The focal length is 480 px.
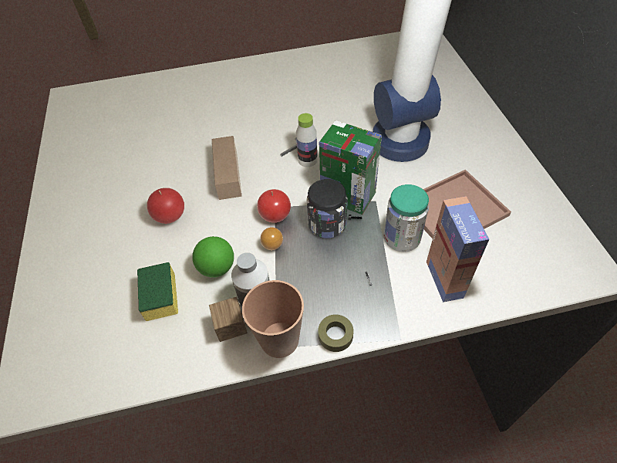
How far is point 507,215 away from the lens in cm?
92.0

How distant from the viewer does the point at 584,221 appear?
0.912 meters

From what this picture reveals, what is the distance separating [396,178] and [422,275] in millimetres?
240

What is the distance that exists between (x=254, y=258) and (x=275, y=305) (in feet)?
0.283

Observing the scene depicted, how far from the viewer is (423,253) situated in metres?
0.882

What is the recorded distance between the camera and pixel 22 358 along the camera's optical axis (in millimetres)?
787

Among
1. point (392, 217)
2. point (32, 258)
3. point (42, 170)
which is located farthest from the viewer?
point (42, 170)

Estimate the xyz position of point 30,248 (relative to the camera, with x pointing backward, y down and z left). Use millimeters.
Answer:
(-927, 32, 542)

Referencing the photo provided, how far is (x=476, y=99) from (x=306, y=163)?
0.462 meters

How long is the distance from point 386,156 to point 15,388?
80.4 centimetres

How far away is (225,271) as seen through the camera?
83.9 cm

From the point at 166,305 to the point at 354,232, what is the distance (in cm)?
36.9

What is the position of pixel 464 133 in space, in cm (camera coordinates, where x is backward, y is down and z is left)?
(-107.8, -22.3, -35.4)

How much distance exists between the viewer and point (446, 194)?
0.963m

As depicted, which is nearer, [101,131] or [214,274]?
[214,274]

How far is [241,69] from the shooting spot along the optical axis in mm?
1267

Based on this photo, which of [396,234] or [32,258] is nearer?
[396,234]

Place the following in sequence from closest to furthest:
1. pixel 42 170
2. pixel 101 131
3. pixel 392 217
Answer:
pixel 392 217, pixel 42 170, pixel 101 131

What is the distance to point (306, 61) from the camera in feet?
4.188

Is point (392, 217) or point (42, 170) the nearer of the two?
point (392, 217)

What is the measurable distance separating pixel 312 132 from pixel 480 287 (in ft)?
1.443

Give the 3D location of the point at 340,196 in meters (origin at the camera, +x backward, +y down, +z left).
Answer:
(-0.850, -0.063, -0.057)

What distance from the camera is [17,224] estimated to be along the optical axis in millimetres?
2091
